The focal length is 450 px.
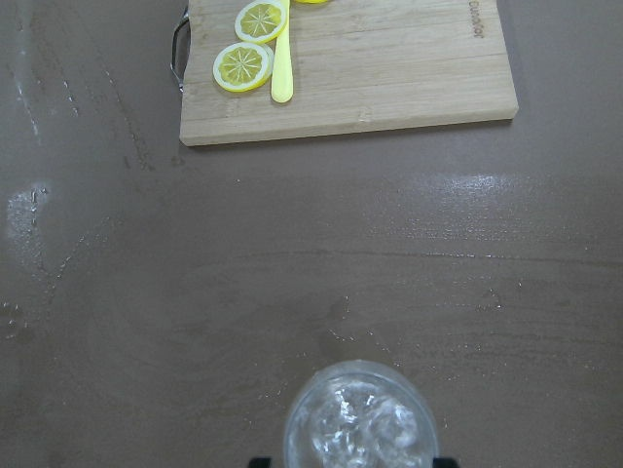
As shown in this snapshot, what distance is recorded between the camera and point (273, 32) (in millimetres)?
463

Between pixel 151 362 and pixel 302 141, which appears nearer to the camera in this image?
pixel 151 362

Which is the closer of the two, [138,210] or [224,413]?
[224,413]

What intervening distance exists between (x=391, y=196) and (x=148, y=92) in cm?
28.9

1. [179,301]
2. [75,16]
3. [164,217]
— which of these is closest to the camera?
[179,301]

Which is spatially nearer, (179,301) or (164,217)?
(179,301)

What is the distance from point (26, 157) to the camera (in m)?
0.483

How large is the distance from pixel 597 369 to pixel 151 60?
0.528 meters

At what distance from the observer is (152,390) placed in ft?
1.280

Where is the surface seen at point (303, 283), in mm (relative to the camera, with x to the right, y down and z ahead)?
(-9, 46, 406)

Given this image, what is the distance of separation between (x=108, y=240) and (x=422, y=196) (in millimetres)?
306

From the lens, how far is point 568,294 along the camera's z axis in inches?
14.87

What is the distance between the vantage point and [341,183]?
1.419ft

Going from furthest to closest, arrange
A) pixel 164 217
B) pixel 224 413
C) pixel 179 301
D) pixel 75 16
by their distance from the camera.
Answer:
pixel 75 16 > pixel 164 217 > pixel 179 301 > pixel 224 413

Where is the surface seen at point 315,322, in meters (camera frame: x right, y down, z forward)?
(0.003, 0.078, 0.393)

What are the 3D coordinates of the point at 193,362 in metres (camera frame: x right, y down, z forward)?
(-0.105, 0.113, 0.394)

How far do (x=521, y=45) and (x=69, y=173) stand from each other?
0.485m

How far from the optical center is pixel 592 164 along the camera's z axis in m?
0.412

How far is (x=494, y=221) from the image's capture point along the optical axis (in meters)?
0.404

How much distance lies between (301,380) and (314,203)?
161mm

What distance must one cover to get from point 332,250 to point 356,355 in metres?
0.095

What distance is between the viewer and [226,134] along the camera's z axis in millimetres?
445

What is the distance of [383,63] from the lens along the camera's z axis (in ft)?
1.479
